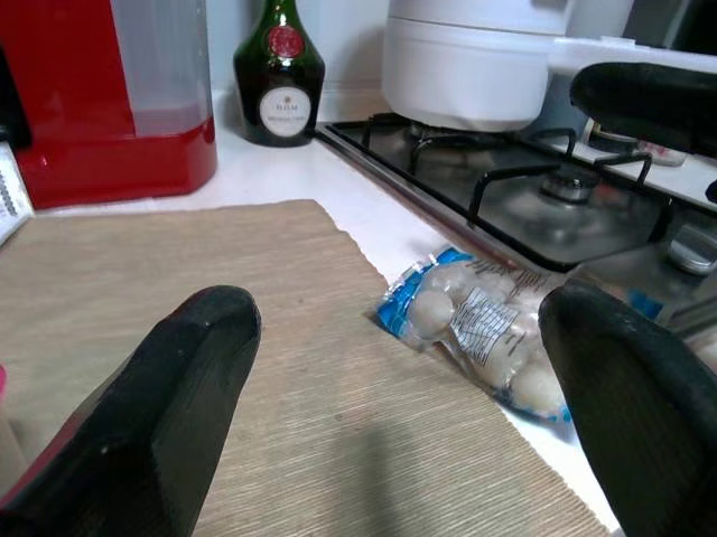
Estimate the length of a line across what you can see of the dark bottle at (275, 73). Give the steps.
Physical size ≈ 9.7 cm
Edges: (235, 73), (324, 73)
Size in pixels = 324 − 235 = 89 px
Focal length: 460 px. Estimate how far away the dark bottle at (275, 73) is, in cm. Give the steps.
Distance from the camera = focal length × physical size ÷ size in pixels = 460 × 9.7 ÷ 89 = 50.1 cm
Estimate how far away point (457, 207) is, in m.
0.386
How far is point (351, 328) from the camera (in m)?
0.243
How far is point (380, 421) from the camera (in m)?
0.193
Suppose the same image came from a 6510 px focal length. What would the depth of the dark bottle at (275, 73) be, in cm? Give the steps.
Distance from the camera = focal length × physical size ÷ size in pixels = 6510 × 9.7 ÷ 89 = 709.5 cm
